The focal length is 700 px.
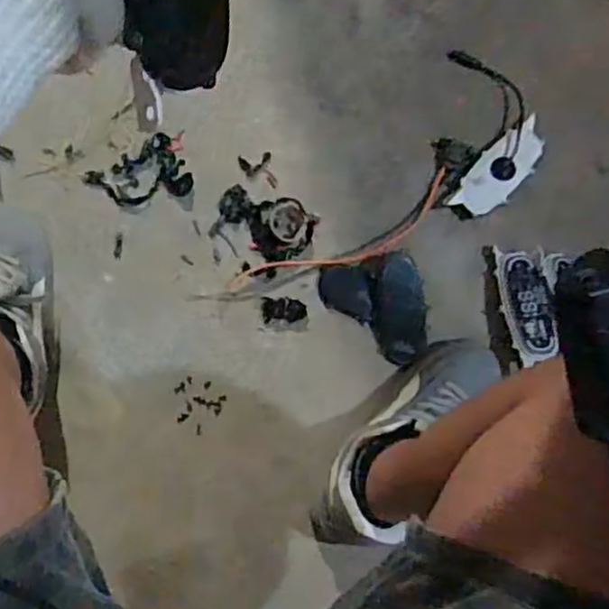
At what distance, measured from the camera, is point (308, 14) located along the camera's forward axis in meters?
0.863

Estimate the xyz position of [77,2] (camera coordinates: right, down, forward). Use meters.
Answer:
(-0.075, -0.099, 0.226)

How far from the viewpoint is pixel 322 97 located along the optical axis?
33.14 inches

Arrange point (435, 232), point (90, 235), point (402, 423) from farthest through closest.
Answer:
point (435, 232)
point (90, 235)
point (402, 423)

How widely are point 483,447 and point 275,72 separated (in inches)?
23.01

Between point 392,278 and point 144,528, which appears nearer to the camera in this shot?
point 144,528

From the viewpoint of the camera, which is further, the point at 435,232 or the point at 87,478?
the point at 435,232

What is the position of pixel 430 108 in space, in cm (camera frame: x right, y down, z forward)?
(14.5, -23.3, 87.6)

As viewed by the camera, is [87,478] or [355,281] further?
[355,281]

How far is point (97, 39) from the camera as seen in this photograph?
0.246 metres

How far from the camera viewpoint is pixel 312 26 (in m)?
0.863

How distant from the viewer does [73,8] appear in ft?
0.739

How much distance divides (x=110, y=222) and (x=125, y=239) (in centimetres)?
2.6

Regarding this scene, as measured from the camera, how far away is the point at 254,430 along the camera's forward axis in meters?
0.778

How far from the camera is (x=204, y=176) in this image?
81.2 centimetres

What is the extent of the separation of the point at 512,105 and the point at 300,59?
260mm

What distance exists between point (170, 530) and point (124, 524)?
50mm

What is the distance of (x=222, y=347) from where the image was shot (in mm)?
790

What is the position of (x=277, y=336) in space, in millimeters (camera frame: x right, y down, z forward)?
(-35, 38, 803)

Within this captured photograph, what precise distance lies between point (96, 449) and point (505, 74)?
659 millimetres

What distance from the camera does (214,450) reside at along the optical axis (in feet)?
2.523

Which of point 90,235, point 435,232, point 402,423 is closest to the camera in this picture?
point 402,423

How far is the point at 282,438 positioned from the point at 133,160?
36.2 cm
